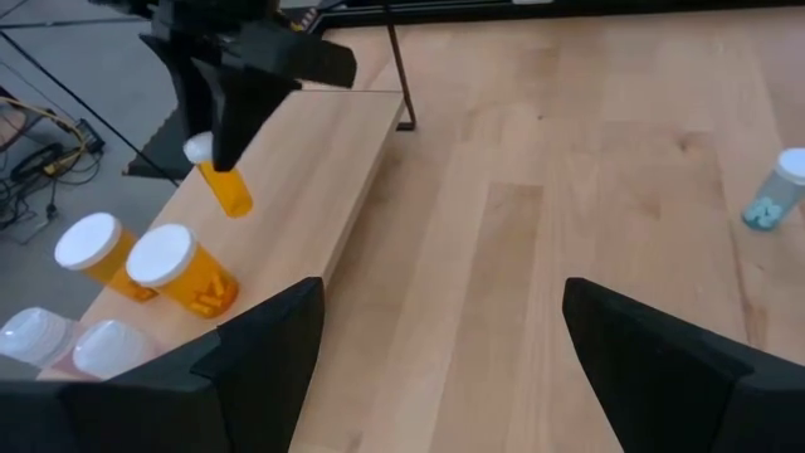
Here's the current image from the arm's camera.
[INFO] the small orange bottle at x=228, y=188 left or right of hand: left
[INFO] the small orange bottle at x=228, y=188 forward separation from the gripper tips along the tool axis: 7.4 inches
